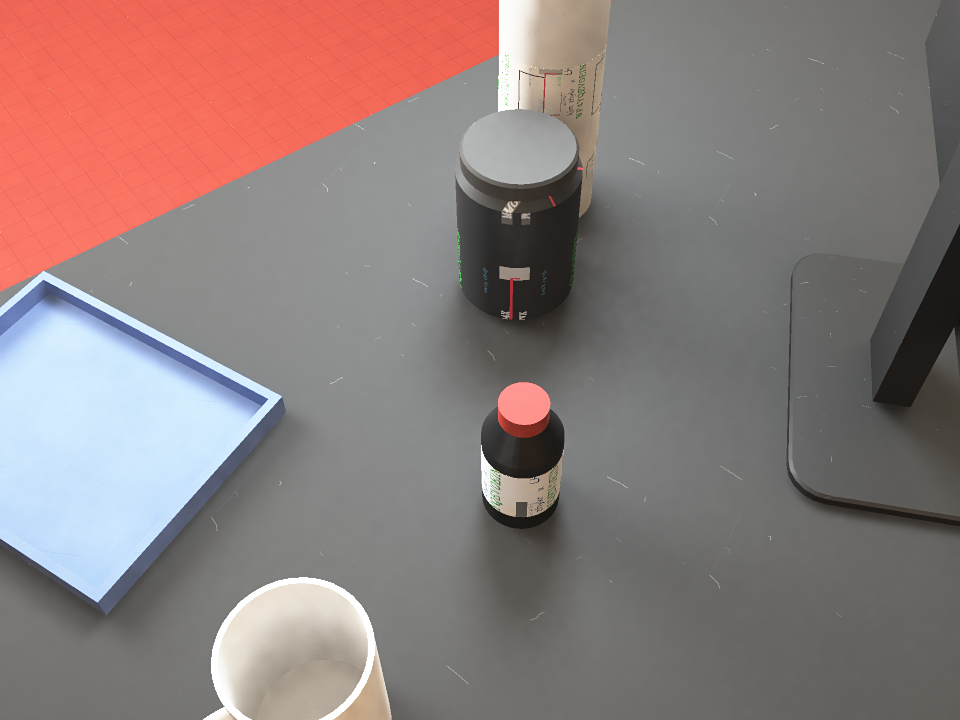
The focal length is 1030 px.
<question>What's the range from the camera to point [318, 77]?</question>
<answer>~205.9 centimetres.</answer>
<question>the depth at the bottle located at [522, 457]?</question>
<answer>~59.8 centimetres.</answer>
<question>what's the real distance the tray located at [110, 437] to the jar located at [517, 212]</question>
<answer>~31.3 centimetres.</answer>
<question>Is the jar located at [517, 212] nearer to the camera than point [789, 164], or the other way round?</question>
<answer>The jar located at [517, 212].</answer>
<question>How far back from the lens is the tray located at [110, 437]?</question>
<answer>~69.9 centimetres.</answer>
<question>What's the distance between the bottle located at [522, 457] and point [842, 499]?</question>
<answer>~21.6 centimetres.</answer>
<question>distance from camera to point [842, 499]?</question>
<answer>~65.6 centimetres.</answer>
